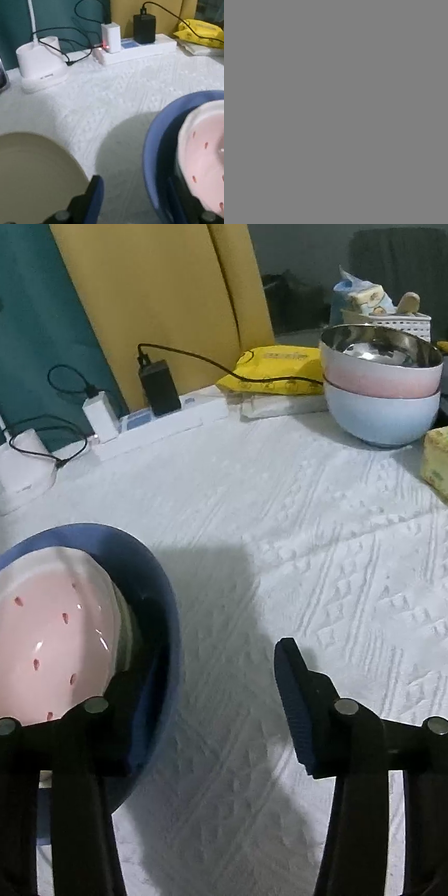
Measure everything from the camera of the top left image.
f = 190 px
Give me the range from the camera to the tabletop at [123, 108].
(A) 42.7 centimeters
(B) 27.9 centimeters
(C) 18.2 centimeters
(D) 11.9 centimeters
(B) 27.9 centimeters

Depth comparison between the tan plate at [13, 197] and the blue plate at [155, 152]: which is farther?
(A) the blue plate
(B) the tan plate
(B) the tan plate

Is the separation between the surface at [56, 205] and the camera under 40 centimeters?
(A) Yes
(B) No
(A) Yes

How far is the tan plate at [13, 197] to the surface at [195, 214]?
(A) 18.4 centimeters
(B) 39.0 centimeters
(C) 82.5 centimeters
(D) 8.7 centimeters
(A) 18.4 centimeters

